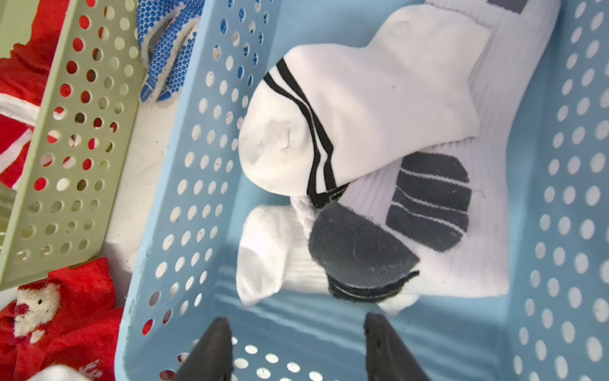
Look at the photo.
Q: Tell me how far into the scene the blue basket at (x=570, y=250) sits, measured from the camera. A rough figure will do.
A: Roughly 16 centimetres from the viewpoint.
Q: I want to know how far point (x=524, y=278) is from the camera. A rough figure will do.
A: Estimated at 19 centimetres.
Q: how far is point (x=524, y=278) from the blue basket at (x=570, y=250) in real life
A rough figure will do.
A: ~4 centimetres
